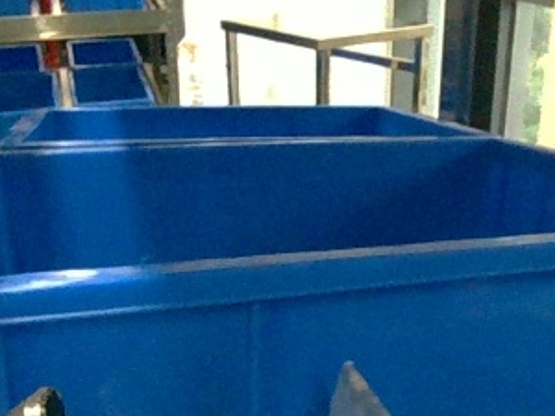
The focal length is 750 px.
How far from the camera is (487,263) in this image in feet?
1.09

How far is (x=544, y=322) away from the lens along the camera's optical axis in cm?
35.6

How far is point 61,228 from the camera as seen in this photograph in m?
0.61

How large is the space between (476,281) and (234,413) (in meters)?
0.12

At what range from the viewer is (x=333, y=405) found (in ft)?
0.91

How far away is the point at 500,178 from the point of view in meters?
0.70

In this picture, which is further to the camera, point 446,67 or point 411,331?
point 446,67

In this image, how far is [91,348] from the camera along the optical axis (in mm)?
295

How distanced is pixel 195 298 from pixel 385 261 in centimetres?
8.2

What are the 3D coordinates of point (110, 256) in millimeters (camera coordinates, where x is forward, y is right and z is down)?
(636, -139, 41)

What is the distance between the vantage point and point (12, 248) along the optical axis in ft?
1.94

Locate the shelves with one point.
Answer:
[2,28]

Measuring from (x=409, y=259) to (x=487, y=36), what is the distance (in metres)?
0.59

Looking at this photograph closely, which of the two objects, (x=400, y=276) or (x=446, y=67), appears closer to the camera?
(x=400, y=276)

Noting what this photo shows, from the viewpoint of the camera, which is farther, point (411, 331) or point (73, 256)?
point (73, 256)

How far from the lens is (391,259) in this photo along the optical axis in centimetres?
31.6

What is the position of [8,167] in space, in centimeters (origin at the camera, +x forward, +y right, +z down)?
(58.6, -20.6, -3.1)

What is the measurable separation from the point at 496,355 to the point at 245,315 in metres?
0.13
